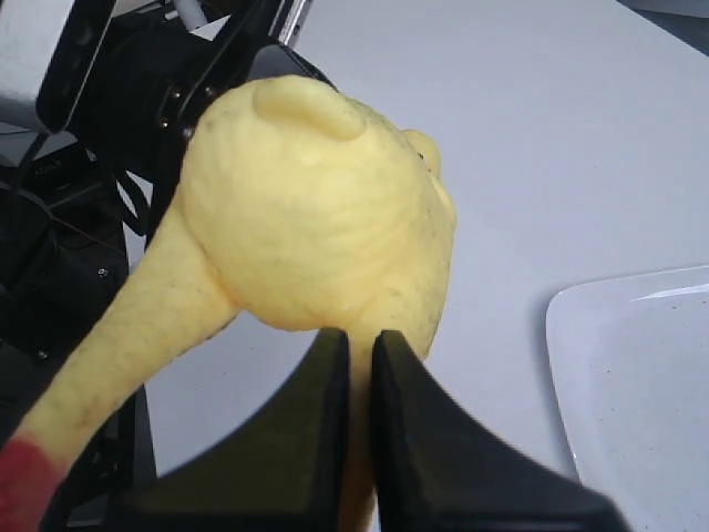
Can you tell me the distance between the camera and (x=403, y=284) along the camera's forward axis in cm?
13.6

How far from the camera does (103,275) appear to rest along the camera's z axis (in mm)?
583

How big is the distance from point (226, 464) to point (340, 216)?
7.1cm

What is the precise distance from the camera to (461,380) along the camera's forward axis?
45.9 cm

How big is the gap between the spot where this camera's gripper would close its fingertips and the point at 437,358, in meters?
0.37

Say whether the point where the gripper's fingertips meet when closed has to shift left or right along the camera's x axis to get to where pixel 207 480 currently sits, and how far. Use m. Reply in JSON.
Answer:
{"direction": "left", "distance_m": 0.017}

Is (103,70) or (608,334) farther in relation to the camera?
(608,334)

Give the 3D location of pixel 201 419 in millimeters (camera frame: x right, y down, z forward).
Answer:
(-136, 157, 491)

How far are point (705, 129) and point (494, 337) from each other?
12.48 inches

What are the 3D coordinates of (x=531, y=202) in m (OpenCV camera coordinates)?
(0.179, -0.042, 0.551)

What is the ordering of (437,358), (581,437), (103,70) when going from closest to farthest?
(103,70) < (581,437) < (437,358)

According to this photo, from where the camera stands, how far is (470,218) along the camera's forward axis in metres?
0.56

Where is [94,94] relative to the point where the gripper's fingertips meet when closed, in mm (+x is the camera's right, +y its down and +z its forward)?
(-113, -98, 117)

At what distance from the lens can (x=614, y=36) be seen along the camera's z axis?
0.67m

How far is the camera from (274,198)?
12.6 cm

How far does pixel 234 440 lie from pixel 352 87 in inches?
27.57

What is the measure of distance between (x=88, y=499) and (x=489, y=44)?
69.4 centimetres

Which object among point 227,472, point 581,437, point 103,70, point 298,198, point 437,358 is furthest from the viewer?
point 437,358

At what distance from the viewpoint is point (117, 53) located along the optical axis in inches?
9.31

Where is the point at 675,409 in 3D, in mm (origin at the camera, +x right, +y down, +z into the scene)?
(239, 123, 409)

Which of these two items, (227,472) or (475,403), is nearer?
(227,472)

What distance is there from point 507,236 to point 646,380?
0.17 meters

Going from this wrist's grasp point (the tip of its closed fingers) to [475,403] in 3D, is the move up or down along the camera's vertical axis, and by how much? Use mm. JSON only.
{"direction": "down", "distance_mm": 96}

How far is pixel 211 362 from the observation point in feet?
1.72

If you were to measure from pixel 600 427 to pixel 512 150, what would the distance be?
0.30 m

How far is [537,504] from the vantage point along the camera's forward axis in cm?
5.5

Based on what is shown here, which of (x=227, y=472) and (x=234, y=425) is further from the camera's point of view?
(x=234, y=425)
